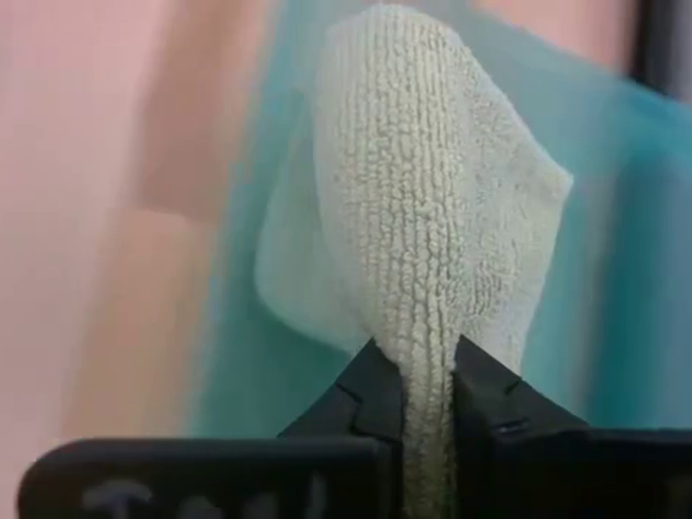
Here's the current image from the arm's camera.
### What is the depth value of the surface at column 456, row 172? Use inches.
3.8 inches

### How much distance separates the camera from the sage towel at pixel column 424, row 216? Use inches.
3.6 inches

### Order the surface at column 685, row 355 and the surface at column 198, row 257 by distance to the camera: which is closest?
The surface at column 198, row 257

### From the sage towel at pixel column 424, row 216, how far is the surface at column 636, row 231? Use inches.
8.4 inches

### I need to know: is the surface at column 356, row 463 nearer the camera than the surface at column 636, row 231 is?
Yes

